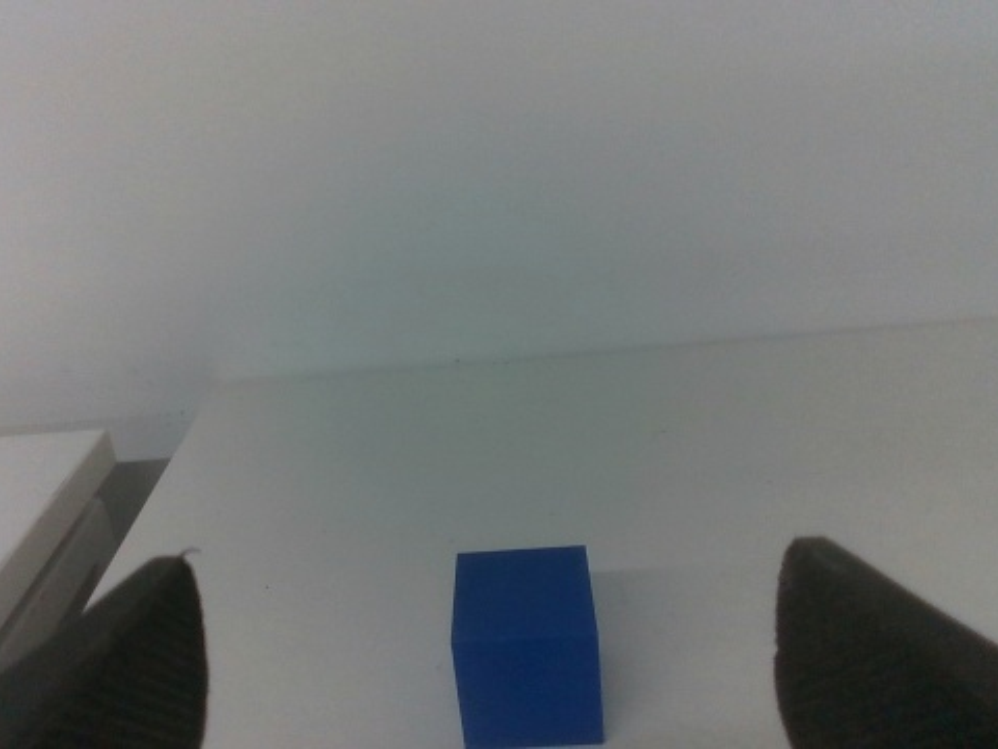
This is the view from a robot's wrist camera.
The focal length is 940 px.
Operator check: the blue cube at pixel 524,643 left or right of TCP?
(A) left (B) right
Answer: (B)
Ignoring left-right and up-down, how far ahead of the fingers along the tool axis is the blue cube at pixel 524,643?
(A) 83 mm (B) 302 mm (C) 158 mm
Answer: (C)
